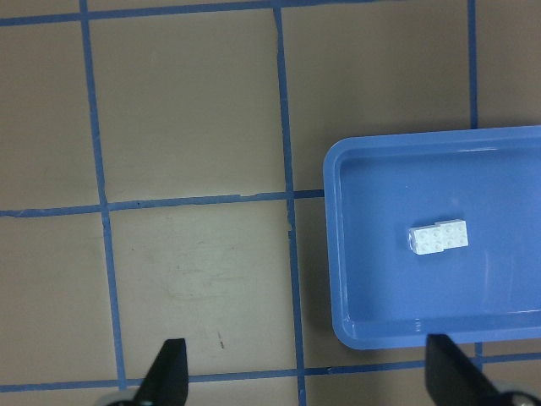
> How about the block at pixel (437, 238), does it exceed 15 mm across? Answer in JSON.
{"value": true}
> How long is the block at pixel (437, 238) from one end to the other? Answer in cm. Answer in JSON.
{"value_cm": 6.9}
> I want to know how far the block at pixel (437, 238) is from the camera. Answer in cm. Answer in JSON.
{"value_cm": 49.2}
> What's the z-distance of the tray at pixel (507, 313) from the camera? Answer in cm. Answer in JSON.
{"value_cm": 52.1}
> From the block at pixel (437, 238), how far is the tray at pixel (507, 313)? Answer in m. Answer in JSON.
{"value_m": 0.151}
